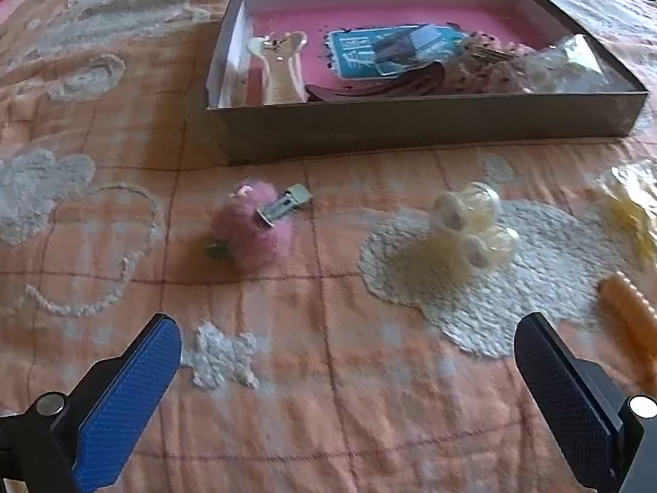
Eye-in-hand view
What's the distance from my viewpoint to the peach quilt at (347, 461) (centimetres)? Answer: 14.0 cm
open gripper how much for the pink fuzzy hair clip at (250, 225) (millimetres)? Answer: 33 mm
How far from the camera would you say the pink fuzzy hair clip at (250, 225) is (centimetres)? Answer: 17.1 cm
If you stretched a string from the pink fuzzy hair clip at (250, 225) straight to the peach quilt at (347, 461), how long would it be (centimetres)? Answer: 10.5 cm
